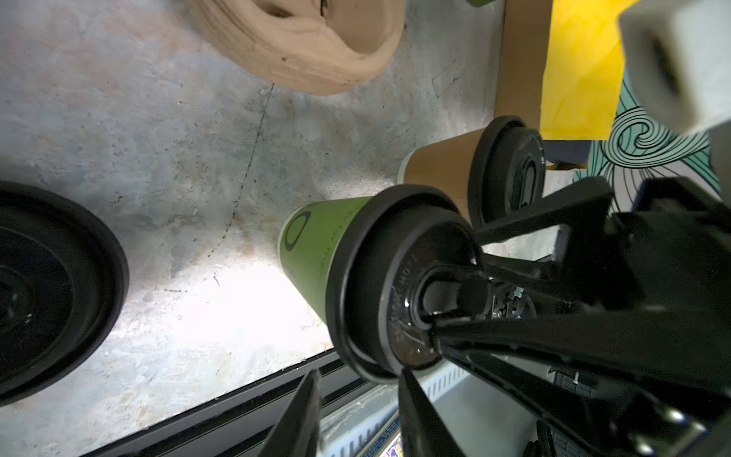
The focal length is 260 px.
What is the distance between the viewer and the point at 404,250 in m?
0.095

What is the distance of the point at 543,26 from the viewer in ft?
0.941

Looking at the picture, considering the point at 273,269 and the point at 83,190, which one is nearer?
the point at 83,190

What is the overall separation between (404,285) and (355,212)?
0.036 metres

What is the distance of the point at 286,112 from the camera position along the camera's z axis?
18.1cm

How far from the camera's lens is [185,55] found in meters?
0.144

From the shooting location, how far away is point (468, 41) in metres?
0.288

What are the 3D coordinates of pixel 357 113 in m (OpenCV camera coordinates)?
(-0.002, -0.096, 0.216)

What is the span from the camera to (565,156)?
412 millimetres

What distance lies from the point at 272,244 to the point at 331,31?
0.420 ft

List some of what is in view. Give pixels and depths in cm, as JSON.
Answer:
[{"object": "green cup", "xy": [316, 253], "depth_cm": 12.1}, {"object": "brown cup", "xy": [443, 166], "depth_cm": 20.3}]

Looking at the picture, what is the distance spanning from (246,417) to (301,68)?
0.728 feet

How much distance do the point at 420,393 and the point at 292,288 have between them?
0.142m

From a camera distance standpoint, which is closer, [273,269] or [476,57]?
[273,269]

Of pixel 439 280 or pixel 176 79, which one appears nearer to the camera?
pixel 439 280

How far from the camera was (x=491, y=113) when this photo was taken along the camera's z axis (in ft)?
1.100

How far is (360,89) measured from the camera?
214 mm

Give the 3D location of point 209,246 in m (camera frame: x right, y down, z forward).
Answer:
(-0.096, 0.006, 0.164)
